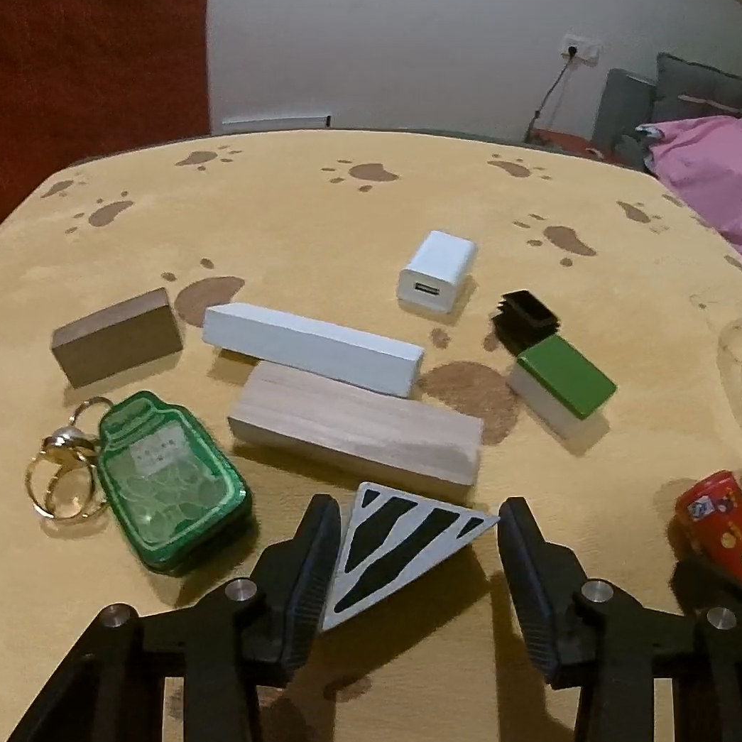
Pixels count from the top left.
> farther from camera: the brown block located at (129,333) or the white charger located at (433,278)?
The white charger
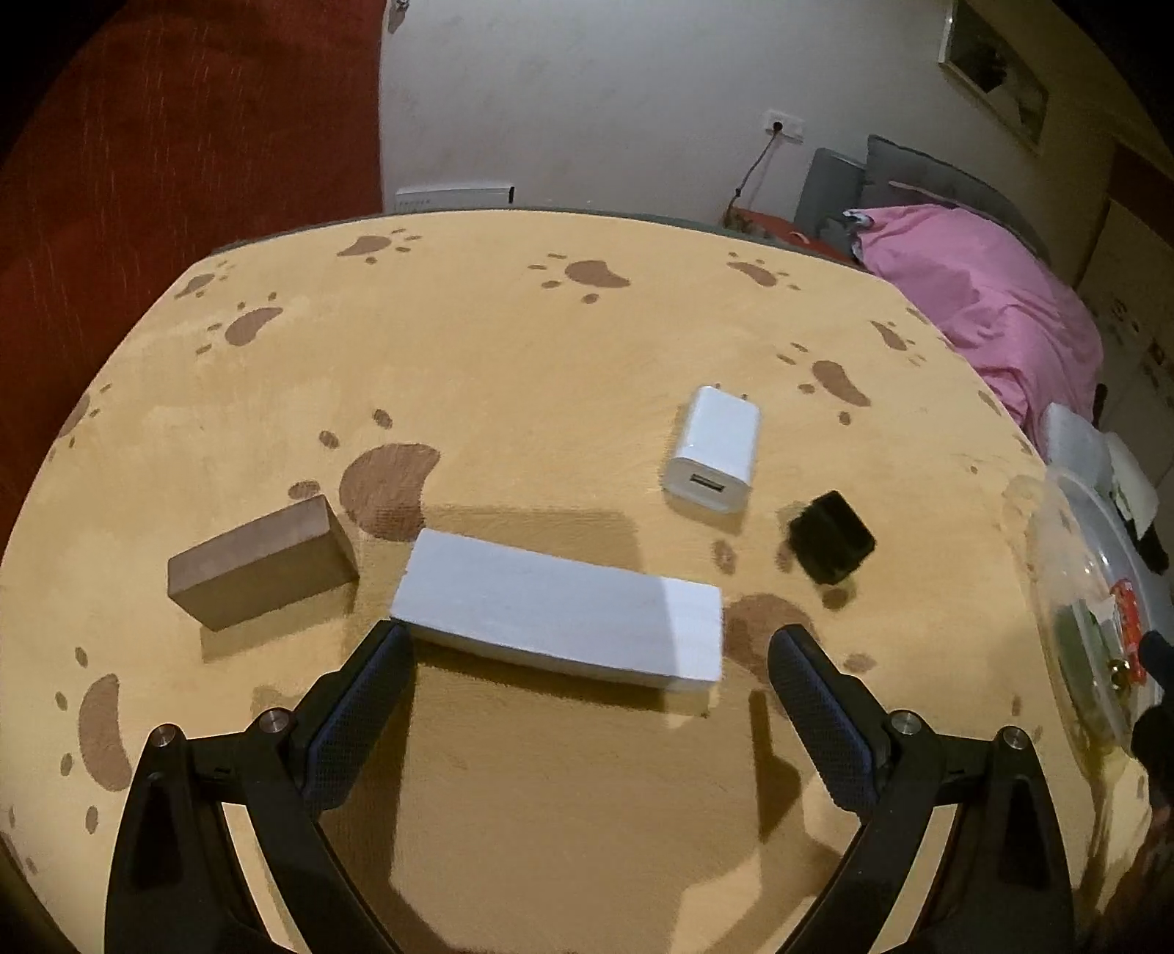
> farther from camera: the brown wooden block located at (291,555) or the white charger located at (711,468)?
The white charger
